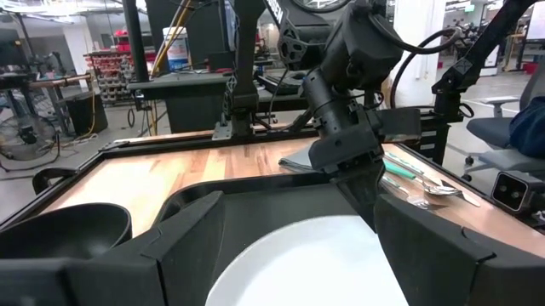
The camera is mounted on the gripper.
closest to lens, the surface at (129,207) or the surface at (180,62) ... surface at (129,207)
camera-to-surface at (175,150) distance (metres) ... 0.72
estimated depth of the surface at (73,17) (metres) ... 3.95
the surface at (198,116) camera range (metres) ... 2.48
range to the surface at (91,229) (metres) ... 0.35
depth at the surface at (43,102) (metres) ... 3.45
